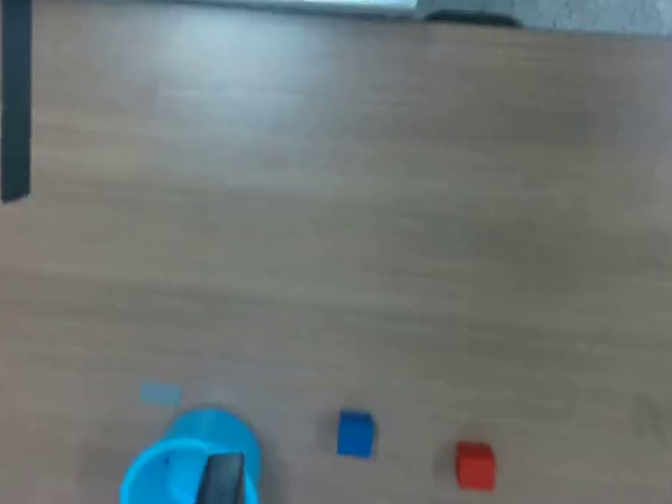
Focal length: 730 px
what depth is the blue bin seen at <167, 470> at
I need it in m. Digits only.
0.60

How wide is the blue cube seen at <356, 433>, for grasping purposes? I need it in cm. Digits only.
3

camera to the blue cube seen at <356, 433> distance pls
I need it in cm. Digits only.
56

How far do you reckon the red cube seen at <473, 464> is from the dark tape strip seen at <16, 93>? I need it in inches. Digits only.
17

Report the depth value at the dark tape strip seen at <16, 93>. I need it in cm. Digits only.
56

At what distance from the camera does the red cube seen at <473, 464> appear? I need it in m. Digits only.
0.55

